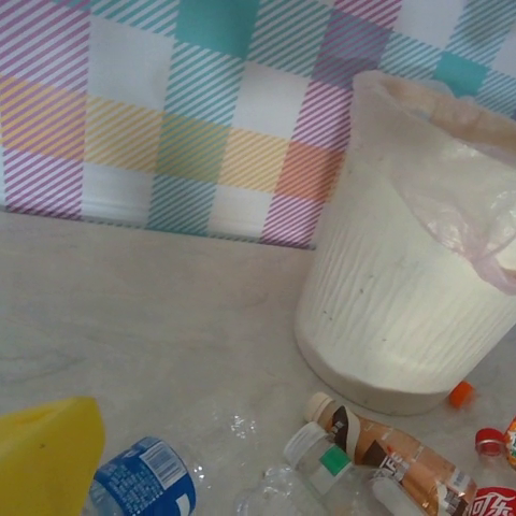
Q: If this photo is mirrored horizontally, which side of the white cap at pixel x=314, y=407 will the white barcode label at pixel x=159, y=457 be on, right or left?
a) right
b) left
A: a
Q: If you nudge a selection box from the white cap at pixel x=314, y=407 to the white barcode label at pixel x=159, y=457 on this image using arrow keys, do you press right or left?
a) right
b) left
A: b
